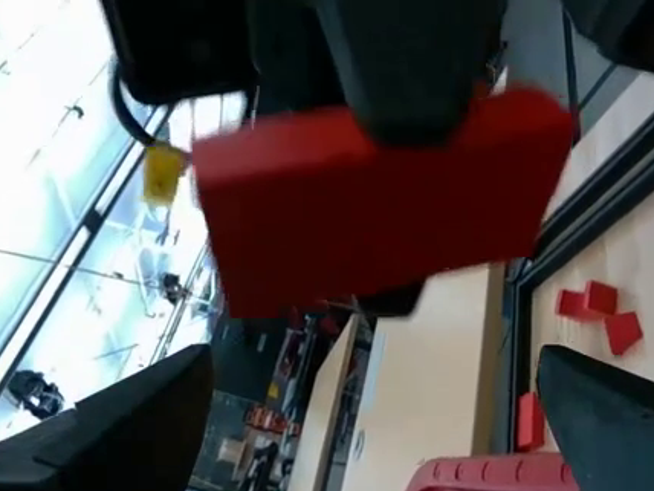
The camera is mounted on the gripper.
* **TCP correction for the red block seen at (343,216):** 0.8 cm to the left, then 3.8 cm up.
